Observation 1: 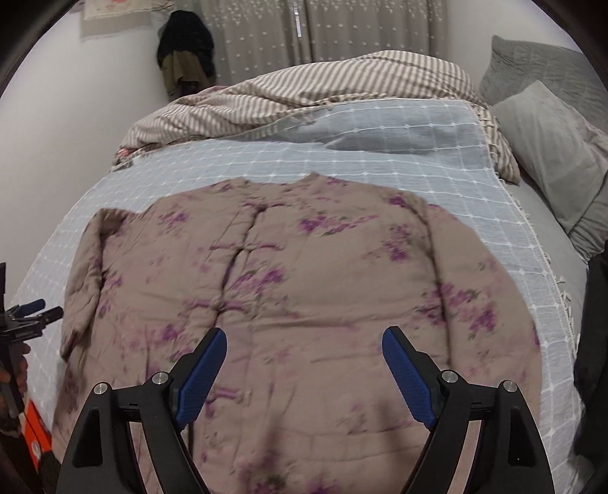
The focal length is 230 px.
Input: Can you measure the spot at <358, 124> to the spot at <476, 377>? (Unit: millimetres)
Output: 629
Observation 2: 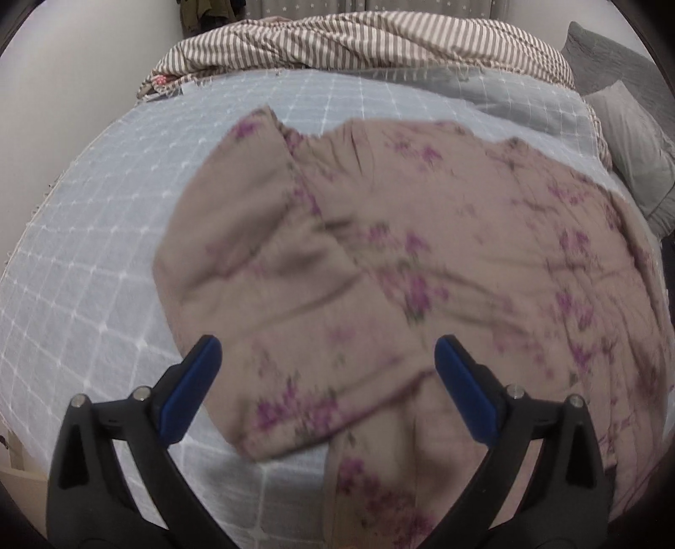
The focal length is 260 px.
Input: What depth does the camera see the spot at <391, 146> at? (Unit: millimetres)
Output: 298
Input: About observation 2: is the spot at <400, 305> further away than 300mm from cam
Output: no
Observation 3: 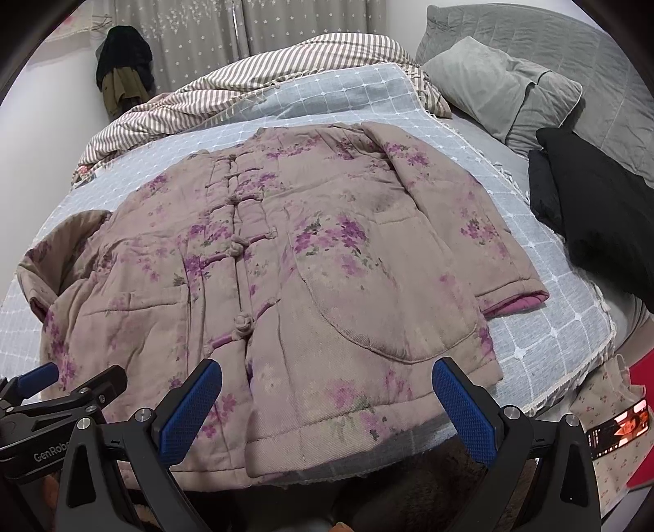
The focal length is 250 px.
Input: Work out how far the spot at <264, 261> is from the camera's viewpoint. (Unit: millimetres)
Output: 272
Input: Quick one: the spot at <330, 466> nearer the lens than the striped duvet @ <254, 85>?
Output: yes
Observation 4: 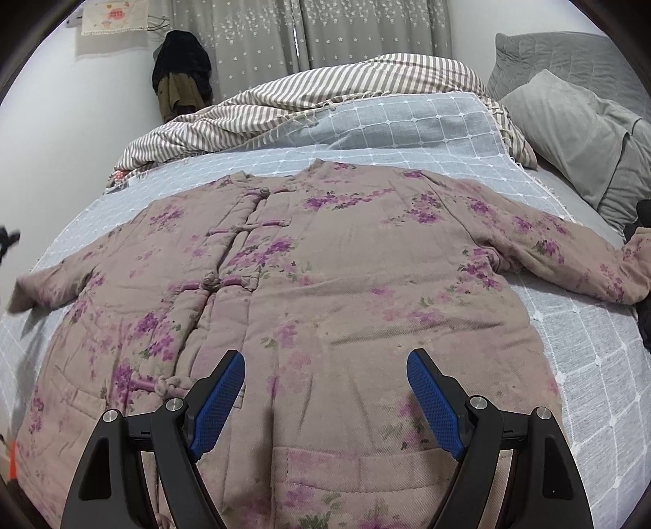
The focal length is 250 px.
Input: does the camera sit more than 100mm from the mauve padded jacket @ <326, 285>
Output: yes
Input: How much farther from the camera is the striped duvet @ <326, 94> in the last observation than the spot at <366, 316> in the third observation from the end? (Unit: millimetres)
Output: 405
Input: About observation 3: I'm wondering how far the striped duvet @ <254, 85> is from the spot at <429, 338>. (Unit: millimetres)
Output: 941
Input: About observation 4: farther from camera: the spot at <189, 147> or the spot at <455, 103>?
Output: spot at <189, 147>
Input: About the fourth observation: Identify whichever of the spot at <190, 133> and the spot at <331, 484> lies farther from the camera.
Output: spot at <190, 133>
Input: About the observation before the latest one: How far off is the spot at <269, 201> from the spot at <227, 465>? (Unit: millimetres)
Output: 335
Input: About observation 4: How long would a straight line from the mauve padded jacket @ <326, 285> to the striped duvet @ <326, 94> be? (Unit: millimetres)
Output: 675
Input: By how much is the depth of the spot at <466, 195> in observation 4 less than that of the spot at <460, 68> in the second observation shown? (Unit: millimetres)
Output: 195
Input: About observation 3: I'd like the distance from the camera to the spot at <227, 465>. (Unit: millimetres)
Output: 157
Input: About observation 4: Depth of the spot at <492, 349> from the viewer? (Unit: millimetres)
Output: 138
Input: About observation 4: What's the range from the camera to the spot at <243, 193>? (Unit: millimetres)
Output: 392
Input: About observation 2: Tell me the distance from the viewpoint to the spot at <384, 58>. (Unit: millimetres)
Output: 518
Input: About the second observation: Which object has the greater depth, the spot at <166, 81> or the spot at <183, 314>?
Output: spot at <166, 81>
